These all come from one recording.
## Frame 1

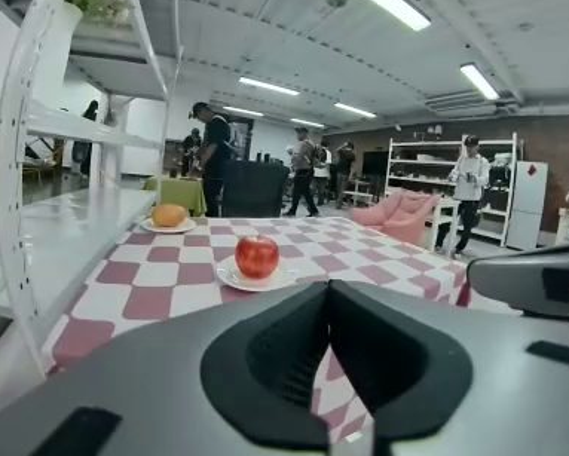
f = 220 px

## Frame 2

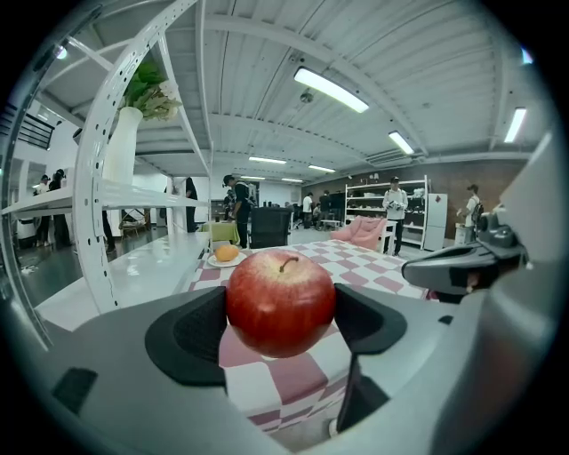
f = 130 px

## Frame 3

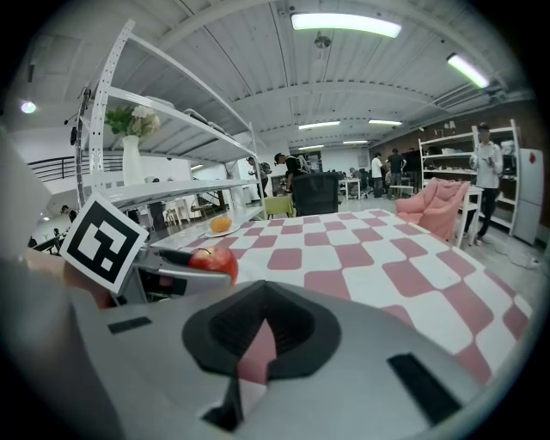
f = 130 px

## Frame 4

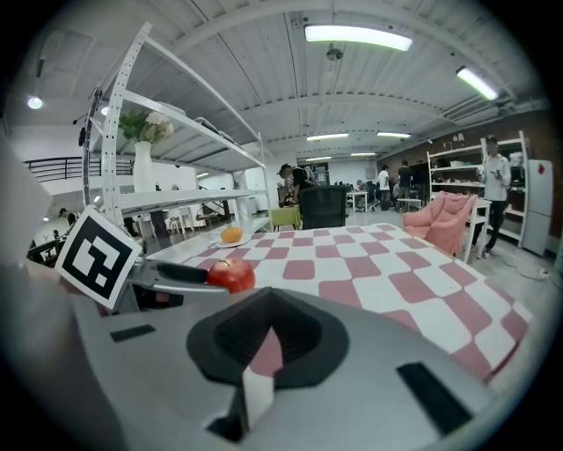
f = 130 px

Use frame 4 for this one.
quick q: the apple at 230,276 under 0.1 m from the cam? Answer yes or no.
no
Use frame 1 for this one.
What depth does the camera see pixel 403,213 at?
Pixel 403,213 sits 2.13 m from the camera.
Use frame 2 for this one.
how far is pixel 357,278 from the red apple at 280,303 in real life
Measured in 3D, the distance from the red apple at 280,303 to pixel 357,278 is 0.42 m.
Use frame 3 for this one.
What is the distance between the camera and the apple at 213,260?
The apple at 213,260 is at a depth of 0.17 m.
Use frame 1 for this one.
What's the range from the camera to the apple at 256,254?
The distance from the camera to the apple at 256,254 is 0.40 m.
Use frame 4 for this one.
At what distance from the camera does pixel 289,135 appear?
The range from the camera to pixel 289,135 is 3.75 m.
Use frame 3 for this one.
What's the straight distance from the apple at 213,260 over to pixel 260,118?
The distance from the apple at 213,260 to pixel 260,118 is 4.00 m.
